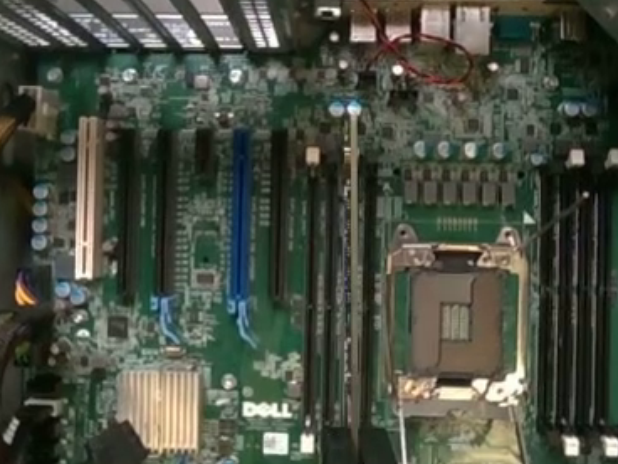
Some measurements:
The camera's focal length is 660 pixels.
Input: How far does pixel (524, 295) lie from the point of view of this shot?
A. 23.9 centimetres
B. 79.9 centimetres
C. 35.7 centimetres
D. 53.4 centimetres
Output: C
Input: Pixel (296, 406) — depth?
A. 36.2 centimetres
B. 25.2 centimetres
Output: A
Input: Camera-to-pixel (299, 458) range?
A. 8.1 centimetres
B. 3.9 centimetres
C. 17.2 centimetres
D. 36.2 centimetres
Output: D
Input: How far is pixel (336, 395) from where the picture was taken?
A. 68.9 centimetres
B. 132.3 centimetres
C. 35.9 centimetres
D. 254.1 centimetres
Output: C
